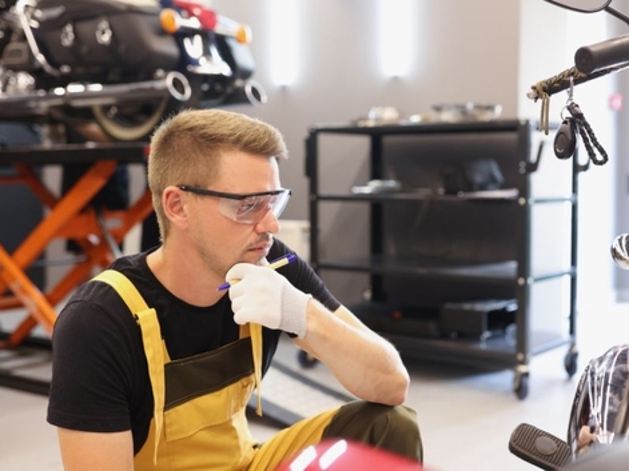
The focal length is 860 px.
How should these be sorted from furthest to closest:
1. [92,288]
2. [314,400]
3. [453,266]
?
1. [453,266]
2. [314,400]
3. [92,288]

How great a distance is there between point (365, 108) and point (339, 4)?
0.63 metres

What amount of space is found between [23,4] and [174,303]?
10.2 feet

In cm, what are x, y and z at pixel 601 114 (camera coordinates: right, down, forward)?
(200, -85, 586)

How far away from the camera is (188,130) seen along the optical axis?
1.58 metres

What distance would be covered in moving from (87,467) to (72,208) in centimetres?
270

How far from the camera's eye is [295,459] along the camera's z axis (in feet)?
2.28

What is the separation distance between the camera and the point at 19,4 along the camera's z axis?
13.8 feet

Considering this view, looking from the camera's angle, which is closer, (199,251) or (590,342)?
(199,251)

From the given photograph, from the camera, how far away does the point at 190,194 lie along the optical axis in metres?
1.55

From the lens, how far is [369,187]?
14.0 ft

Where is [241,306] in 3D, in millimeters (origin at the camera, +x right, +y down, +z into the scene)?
(-123, 119, 1458)

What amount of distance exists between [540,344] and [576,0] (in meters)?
2.70

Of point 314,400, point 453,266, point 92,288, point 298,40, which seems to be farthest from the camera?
point 298,40

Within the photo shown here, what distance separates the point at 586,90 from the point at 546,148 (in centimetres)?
183

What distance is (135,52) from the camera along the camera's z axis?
3940 millimetres

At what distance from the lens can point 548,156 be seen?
4.19 meters

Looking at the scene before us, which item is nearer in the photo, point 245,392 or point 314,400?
point 245,392

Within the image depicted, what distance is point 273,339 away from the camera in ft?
5.86

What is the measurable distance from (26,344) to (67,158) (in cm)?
129

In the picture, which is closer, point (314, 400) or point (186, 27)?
point (314, 400)

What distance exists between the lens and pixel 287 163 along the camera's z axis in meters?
5.13

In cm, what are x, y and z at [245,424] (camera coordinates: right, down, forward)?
(-14, 38, 173)
